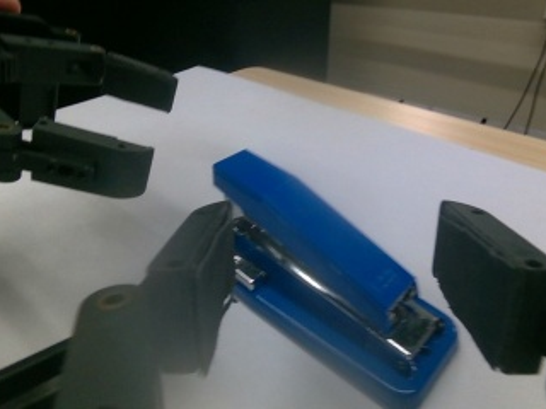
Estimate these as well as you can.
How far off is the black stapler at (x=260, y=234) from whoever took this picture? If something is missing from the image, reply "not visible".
not visible
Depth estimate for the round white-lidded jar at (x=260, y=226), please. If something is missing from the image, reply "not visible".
not visible
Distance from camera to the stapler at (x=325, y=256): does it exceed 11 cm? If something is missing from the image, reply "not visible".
yes
